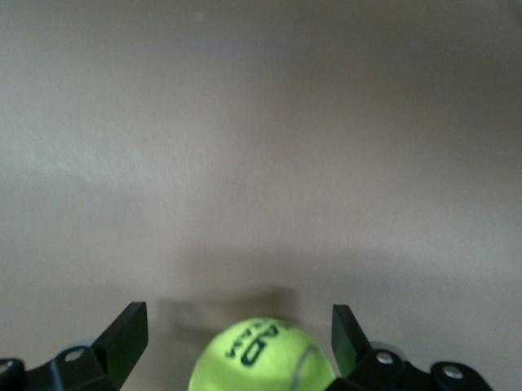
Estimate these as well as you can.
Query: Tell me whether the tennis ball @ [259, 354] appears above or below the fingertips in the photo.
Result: Below.
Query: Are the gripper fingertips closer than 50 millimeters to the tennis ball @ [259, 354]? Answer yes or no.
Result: Yes.
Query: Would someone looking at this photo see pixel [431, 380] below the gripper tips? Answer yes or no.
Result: Yes.
